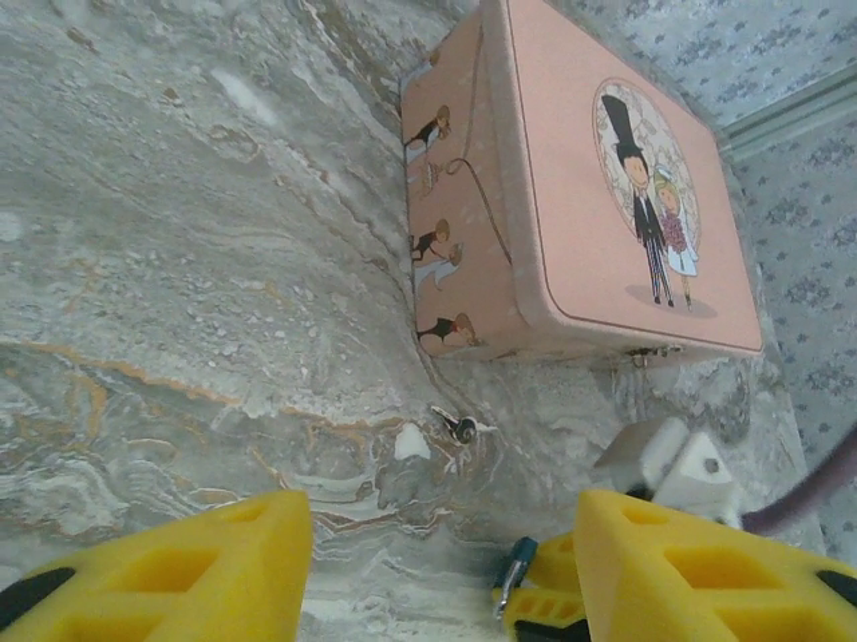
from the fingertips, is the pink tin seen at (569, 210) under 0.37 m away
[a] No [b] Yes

[b]

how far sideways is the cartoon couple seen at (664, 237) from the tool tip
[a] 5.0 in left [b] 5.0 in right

[b]

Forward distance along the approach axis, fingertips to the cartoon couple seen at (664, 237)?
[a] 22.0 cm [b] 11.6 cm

[a]

